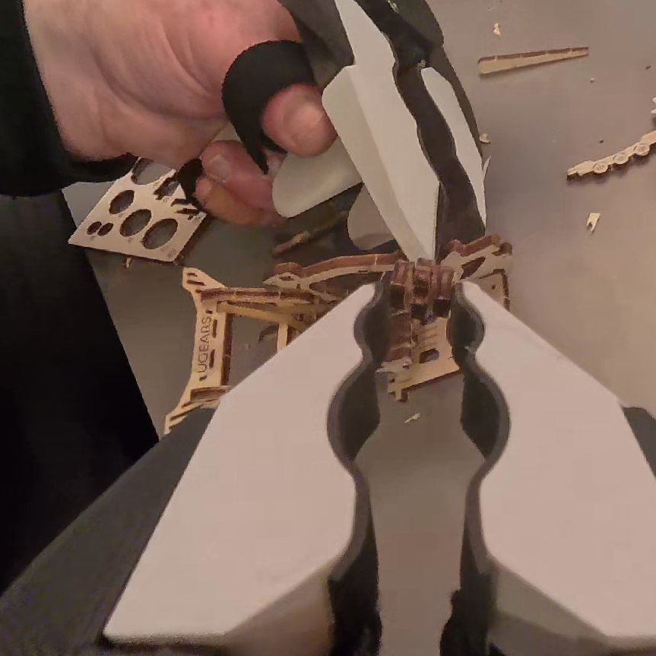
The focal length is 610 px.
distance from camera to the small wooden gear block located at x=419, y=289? about 17.1 cm
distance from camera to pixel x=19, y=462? about 30.4 cm
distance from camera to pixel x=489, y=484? about 7.8 cm
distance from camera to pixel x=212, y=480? about 8.4 cm
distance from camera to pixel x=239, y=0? about 23.2 cm
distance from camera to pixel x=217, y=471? about 8.5 cm
